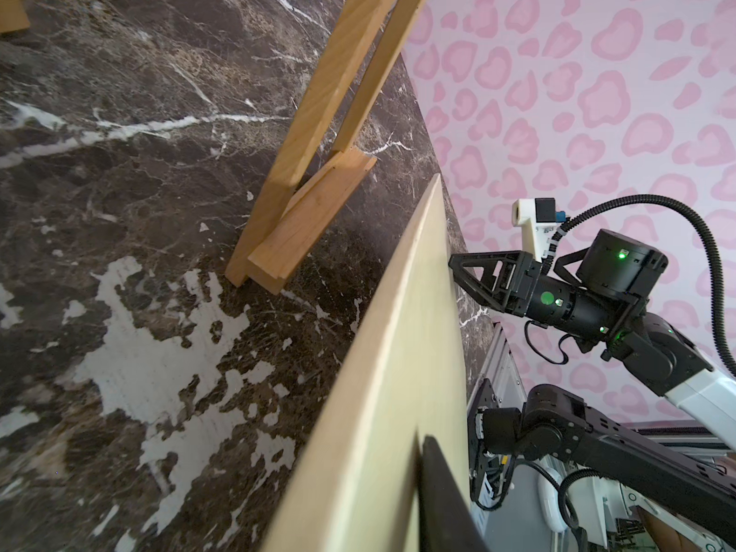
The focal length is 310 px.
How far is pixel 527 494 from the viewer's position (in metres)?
0.620

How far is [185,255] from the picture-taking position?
21.1 cm

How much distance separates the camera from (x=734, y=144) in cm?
49.3

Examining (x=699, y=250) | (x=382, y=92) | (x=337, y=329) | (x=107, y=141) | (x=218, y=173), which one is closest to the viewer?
(x=107, y=141)

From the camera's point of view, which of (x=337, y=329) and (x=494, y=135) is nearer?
(x=337, y=329)

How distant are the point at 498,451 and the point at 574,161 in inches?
20.97

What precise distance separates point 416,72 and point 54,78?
69.3 centimetres

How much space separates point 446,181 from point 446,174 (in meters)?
0.016

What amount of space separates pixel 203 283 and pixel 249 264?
0.040 m

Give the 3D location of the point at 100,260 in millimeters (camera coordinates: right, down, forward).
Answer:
(-144, -8, 176)

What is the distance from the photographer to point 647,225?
1.903 feet

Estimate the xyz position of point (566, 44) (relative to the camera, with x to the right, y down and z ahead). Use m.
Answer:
(0.371, -0.403, 0.567)

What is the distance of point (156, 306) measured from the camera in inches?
7.56

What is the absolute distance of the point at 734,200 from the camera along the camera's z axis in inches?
20.08

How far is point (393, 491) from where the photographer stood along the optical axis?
68 millimetres

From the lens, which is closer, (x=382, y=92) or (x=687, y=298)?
(x=382, y=92)

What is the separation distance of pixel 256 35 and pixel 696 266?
79.1 cm

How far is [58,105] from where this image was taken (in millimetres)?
177

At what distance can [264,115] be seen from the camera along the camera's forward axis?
292mm

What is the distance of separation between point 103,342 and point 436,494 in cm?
18.3

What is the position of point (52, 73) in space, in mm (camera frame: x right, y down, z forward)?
(-171, -104, 178)

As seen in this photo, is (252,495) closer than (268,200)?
No

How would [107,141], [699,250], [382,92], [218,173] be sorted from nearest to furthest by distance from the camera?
1. [107,141]
2. [218,173]
3. [382,92]
4. [699,250]
